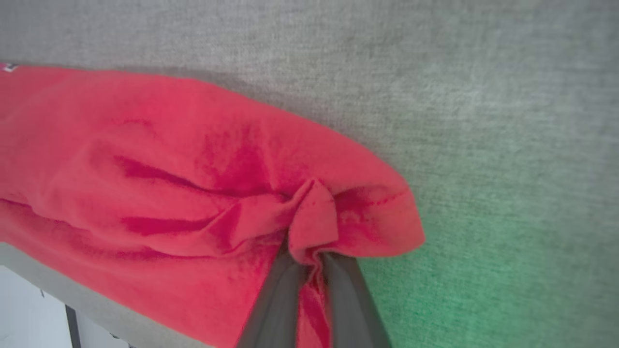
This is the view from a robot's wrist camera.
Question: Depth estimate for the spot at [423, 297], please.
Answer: About 8.7 centimeters.

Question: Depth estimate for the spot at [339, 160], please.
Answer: About 7.9 centimeters.

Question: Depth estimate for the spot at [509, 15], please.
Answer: About 6.3 centimeters.

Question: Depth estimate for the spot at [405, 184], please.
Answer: About 7.7 centimeters.

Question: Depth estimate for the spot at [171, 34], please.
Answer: About 10.0 centimeters.

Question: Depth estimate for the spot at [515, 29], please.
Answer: About 6.3 centimeters.

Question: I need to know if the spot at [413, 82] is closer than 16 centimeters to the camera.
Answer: Yes.

